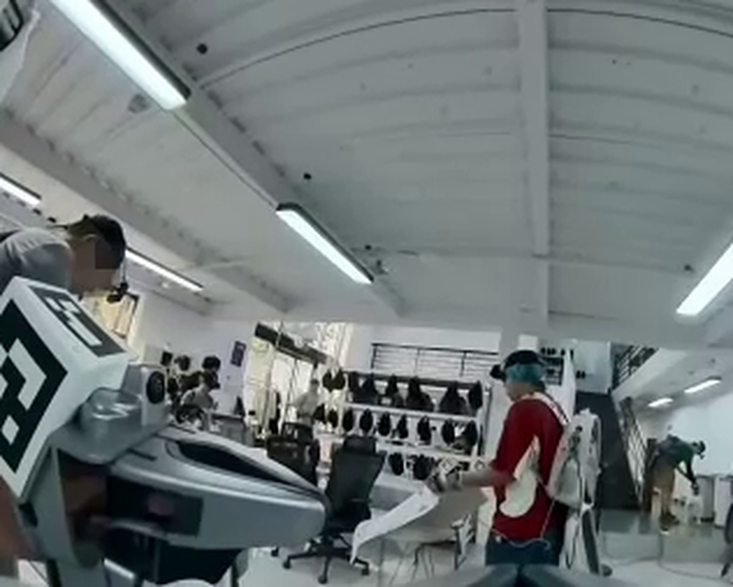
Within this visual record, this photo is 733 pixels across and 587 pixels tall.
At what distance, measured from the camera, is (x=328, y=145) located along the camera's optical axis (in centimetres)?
247.9

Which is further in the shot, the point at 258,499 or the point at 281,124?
the point at 281,124

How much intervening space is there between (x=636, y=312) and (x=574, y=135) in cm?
253.9

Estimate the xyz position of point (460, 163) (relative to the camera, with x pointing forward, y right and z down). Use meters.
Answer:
(2.253, 0.543, -0.851)

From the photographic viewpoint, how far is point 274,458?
293.1cm

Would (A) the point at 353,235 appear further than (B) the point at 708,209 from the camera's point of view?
Yes

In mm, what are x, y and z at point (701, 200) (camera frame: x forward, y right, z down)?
(1572, 1965, -765)

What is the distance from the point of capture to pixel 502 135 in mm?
1932

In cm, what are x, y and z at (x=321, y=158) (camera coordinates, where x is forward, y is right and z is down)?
(262.9, -34.3, -92.8)

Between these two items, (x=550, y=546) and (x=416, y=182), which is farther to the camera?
(x=416, y=182)

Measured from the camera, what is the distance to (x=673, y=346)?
2930 millimetres

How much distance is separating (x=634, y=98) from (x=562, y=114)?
37.9 cm

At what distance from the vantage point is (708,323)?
8.714 ft

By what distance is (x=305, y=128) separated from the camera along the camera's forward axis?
2385 mm

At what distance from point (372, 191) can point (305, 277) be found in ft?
7.043

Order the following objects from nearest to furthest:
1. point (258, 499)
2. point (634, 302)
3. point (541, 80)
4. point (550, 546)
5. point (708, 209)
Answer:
point (258, 499), point (550, 546), point (541, 80), point (708, 209), point (634, 302)

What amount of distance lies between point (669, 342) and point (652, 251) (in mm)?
1683

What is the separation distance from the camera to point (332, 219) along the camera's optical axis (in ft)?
10.957

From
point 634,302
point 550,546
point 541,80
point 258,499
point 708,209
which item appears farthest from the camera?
point 634,302

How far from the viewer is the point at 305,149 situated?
2571 mm

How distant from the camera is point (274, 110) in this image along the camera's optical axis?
2295 mm

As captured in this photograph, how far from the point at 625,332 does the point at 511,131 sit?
2.948m

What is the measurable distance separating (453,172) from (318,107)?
0.915 m
